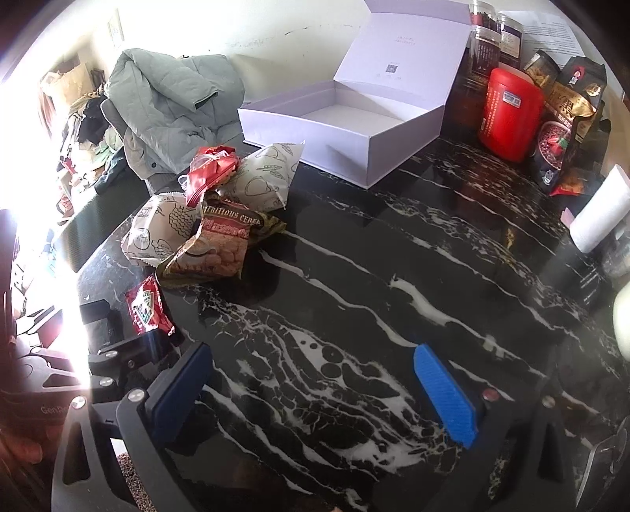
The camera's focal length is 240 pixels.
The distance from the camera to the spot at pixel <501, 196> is 8.8 inches.
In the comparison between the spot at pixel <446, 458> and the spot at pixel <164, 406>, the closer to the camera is the spot at pixel <164, 406>.
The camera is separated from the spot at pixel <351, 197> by 9.0 inches.
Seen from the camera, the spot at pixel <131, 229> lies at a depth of 6.9 inches.
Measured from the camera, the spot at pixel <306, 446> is 4.5 inches away.
